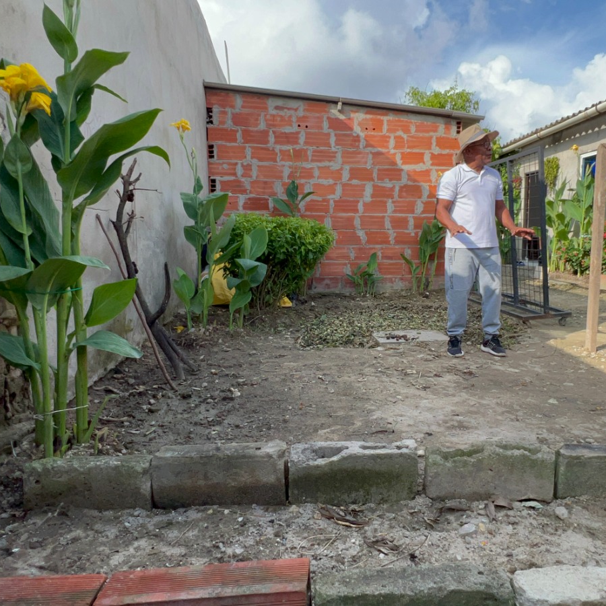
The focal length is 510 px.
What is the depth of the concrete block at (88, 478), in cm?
155.1
